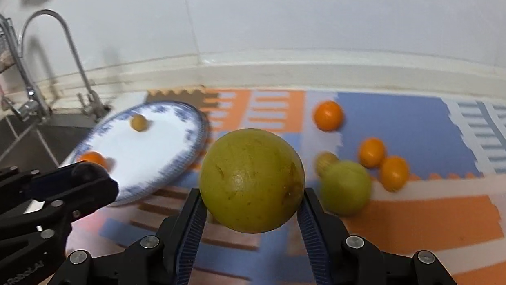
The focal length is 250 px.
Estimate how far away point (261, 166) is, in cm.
9.6
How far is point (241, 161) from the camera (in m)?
0.098
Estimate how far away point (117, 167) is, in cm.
30.4
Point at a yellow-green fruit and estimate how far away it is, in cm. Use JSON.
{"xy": [251, 183], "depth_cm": 9.4}
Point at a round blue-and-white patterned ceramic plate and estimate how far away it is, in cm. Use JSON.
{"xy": [144, 161], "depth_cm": 30.8}
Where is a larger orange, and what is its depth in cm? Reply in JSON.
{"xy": [328, 115], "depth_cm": 30.1}
